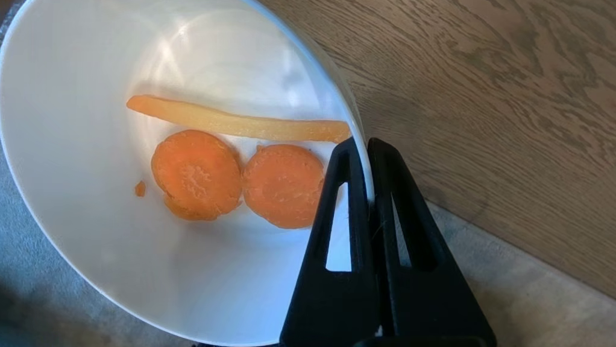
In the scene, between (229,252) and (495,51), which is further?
(495,51)

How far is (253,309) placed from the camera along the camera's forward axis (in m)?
0.142

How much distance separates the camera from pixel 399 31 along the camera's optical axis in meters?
0.538

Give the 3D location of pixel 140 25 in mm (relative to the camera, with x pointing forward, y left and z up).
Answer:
(127, 54, 48)

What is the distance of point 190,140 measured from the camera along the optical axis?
14.9cm

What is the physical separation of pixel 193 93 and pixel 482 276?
75.1cm

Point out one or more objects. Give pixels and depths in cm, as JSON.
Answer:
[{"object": "thin yellow-orange strip", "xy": [236, 123], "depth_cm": 14.1}]

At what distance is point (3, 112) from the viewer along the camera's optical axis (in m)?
0.117

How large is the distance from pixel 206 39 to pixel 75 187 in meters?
0.069

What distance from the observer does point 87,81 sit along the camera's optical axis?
0.133m

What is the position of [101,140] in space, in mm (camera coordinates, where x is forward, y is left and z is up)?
(147, 75, 12)

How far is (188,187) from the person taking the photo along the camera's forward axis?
155mm

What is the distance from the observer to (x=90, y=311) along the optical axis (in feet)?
2.898

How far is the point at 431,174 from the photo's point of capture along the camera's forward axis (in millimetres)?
647

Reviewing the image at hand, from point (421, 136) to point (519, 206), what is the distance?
233 mm

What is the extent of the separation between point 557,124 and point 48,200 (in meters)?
0.662

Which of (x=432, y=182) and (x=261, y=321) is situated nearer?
(x=261, y=321)

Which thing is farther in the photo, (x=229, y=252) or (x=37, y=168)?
(x=229, y=252)
